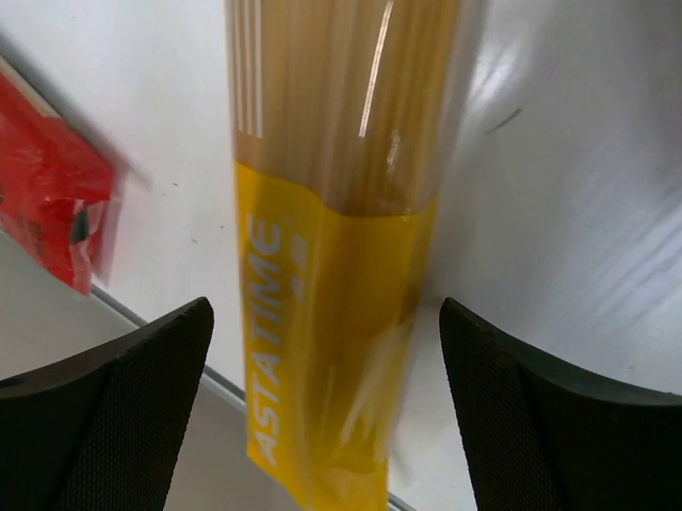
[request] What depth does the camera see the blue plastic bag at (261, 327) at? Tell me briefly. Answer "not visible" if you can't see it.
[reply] not visible
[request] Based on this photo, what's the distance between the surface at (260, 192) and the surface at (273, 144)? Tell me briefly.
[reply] Roughly 1.7 cm.
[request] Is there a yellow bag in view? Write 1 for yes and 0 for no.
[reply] 1
